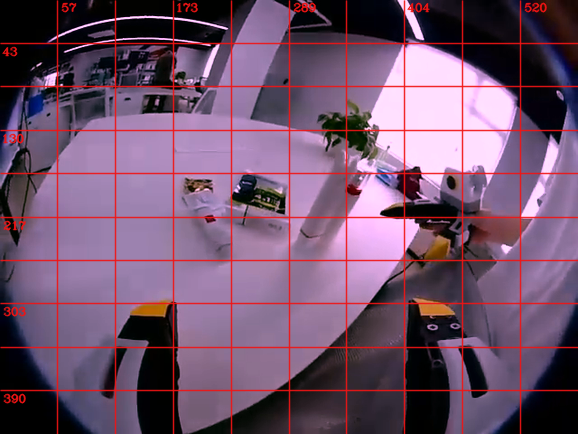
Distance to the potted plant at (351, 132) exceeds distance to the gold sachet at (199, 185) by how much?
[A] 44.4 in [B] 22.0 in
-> [B]
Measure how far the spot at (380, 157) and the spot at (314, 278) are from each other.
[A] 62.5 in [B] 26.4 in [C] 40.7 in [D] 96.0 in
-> [A]
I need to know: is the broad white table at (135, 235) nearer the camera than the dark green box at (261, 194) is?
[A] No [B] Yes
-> [B]
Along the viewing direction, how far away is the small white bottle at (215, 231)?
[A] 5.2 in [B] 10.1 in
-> [B]
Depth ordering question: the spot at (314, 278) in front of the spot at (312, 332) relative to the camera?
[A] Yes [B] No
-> [B]
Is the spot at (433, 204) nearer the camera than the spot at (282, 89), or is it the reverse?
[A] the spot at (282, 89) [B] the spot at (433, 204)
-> [B]
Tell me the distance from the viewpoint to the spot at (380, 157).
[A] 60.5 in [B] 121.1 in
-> [A]
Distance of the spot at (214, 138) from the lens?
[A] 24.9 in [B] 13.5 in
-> [A]
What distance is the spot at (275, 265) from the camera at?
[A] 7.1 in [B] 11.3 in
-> [B]
